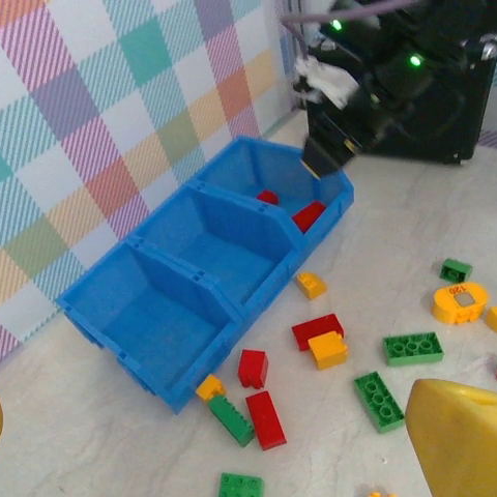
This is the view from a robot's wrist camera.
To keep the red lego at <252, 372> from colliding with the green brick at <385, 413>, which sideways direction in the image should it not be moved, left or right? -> Right
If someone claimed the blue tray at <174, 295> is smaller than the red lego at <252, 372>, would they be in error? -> Yes
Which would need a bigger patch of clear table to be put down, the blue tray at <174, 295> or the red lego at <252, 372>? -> The blue tray
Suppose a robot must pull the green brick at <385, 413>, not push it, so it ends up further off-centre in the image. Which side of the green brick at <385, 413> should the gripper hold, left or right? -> Right
